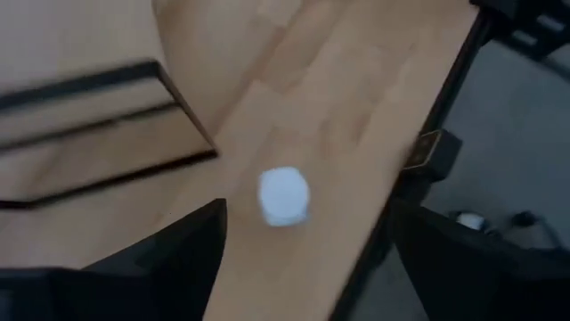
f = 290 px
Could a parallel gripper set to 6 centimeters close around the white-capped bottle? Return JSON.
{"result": true}
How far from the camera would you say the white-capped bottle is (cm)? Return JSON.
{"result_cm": 22.9}
